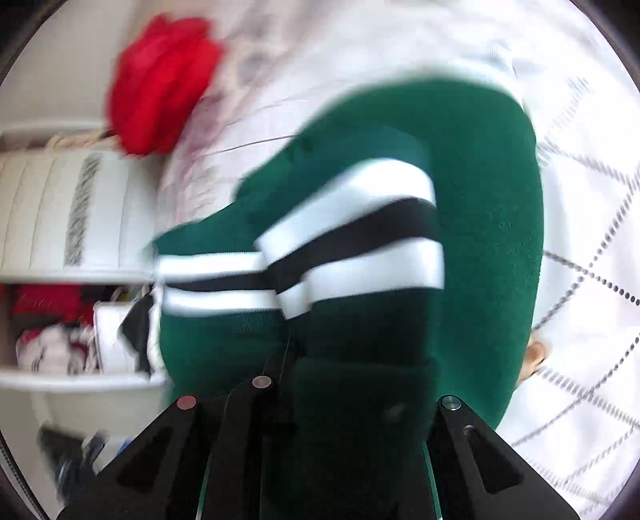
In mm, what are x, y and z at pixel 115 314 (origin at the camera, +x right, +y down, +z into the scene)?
(-1479, 310, 1416)

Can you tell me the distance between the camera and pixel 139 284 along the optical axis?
1533mm

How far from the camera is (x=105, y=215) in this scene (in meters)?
1.376

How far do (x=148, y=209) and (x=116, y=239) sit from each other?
359mm

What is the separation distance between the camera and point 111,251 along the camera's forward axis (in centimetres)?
138.5

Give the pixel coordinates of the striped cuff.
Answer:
(351, 236)

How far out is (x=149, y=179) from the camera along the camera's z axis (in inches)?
64.85

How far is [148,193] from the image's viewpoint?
162.7 centimetres

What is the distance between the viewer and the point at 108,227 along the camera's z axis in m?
1.388

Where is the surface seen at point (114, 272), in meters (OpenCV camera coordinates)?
(-1.440, -0.007, 1.384)

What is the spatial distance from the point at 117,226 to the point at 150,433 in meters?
2.027

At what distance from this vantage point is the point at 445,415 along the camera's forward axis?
6.2cm

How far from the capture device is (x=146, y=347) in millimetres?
670
